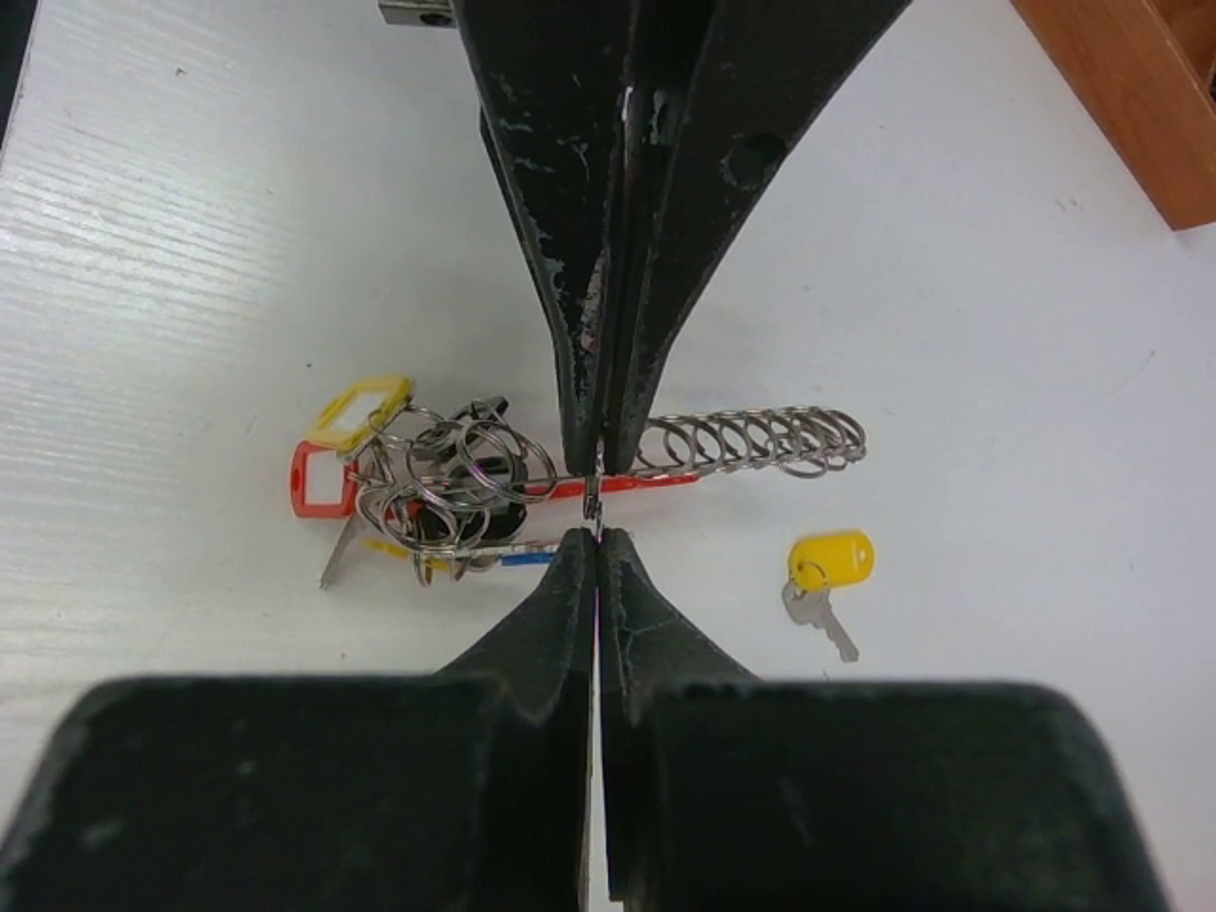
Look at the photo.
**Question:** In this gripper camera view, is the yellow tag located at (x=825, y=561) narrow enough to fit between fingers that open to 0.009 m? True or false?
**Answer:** False

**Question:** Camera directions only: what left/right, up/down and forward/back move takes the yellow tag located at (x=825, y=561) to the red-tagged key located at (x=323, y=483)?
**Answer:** 0.171 m left, 0.036 m up, 0.100 m back

